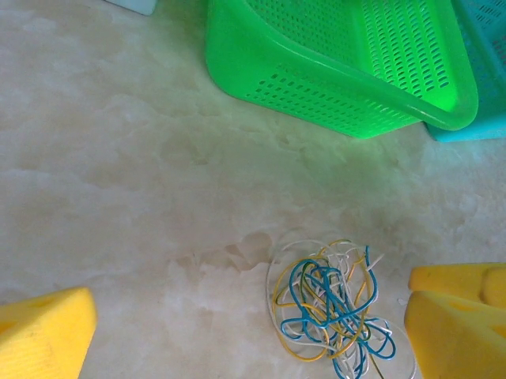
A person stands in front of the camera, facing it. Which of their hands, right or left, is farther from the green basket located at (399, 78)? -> right
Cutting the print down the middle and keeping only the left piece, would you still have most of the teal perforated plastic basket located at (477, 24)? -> no
